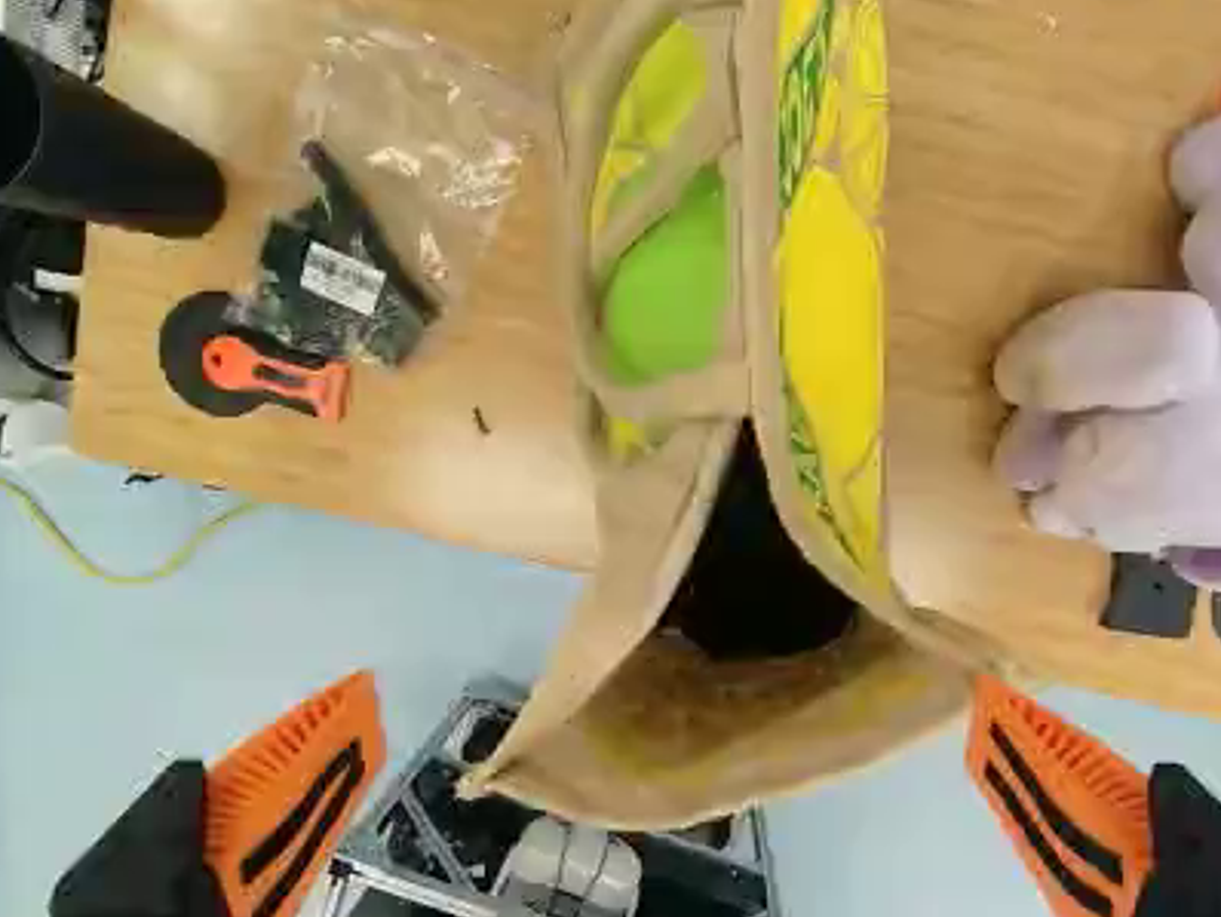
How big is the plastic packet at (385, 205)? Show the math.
Physical size: about 23.3 cm
Edge pixels: (337, 356), (438, 40)
Apparent size = sqrt((438 - 337)^2 + (356 - 40)^2) = 332 px
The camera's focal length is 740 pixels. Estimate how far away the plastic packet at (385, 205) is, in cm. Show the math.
Depth = focal length * physical size / apparent size = 740 * 23.3 / 332 = 51.9 cm
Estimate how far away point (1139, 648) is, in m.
0.584
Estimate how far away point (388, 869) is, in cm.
78.8
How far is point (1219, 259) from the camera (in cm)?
45.2
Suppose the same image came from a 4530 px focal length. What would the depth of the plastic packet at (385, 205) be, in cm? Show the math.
Depth = focal length * physical size / apparent size = 4530 * 23.3 / 332 = 317.9 cm
